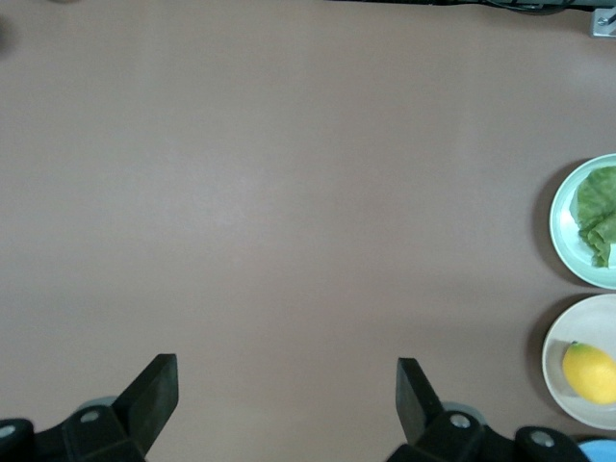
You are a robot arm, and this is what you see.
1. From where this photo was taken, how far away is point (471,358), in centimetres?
57.3 cm
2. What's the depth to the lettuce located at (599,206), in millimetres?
543 mm
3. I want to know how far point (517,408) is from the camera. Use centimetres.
57.0 cm
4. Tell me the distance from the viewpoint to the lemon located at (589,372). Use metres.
0.513 m
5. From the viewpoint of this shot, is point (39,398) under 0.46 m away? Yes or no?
no
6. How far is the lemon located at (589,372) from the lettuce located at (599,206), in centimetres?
23.7 cm
